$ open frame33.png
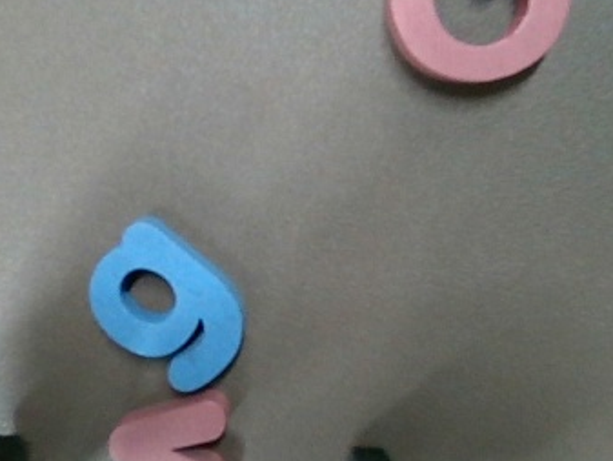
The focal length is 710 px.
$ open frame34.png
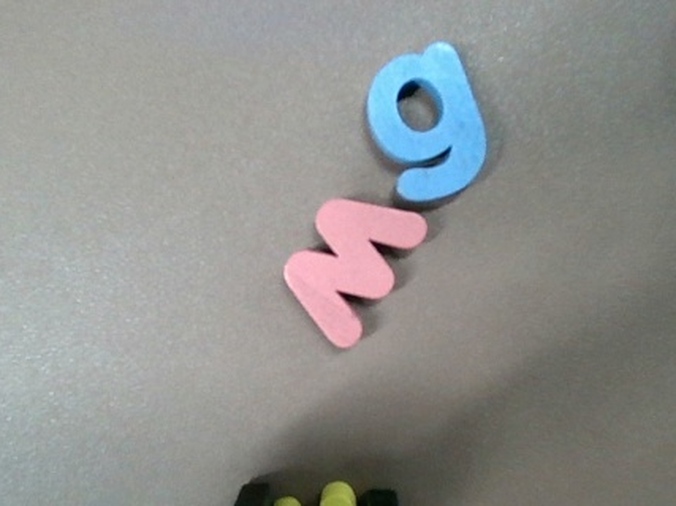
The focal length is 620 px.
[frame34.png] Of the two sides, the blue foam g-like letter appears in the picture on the right.
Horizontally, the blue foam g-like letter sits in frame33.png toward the left.
